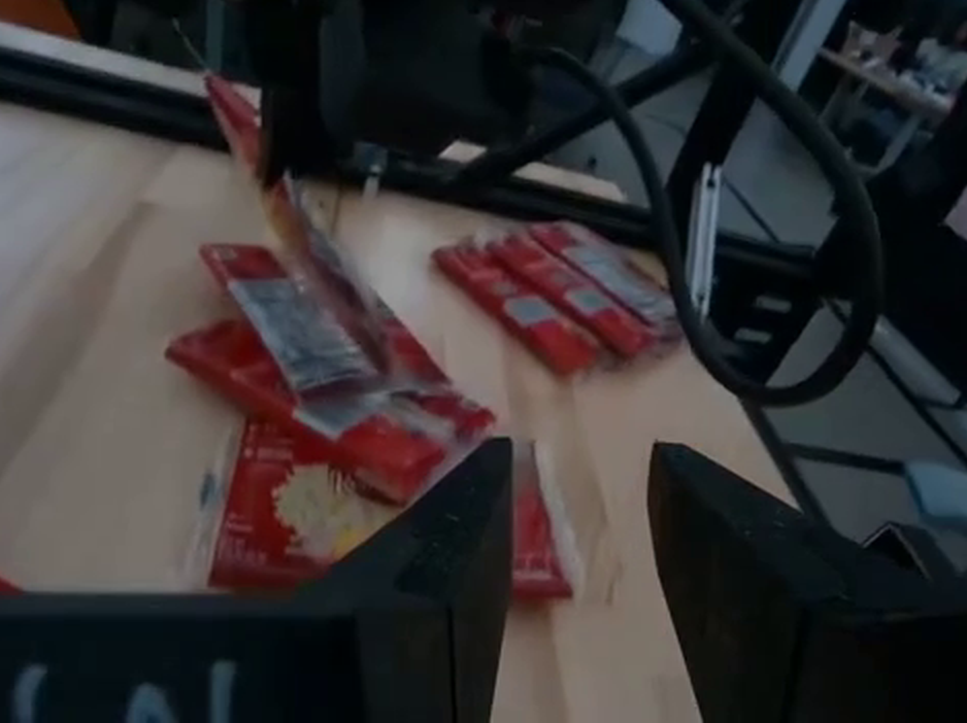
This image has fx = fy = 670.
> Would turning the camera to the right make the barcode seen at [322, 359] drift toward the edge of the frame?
Yes
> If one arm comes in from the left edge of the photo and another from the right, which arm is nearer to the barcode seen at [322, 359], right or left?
Left
